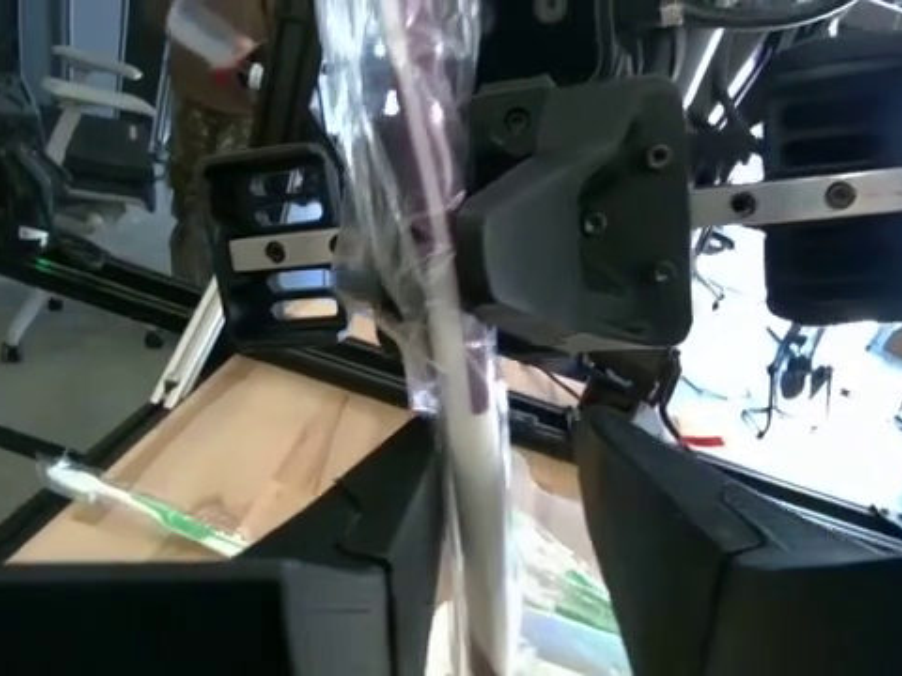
end effector tip to the wrapper near (399, 44) distance: 67 millimetres
the toothbrush in-plane TCP correction: left 256 millimetres and down 162 millimetres
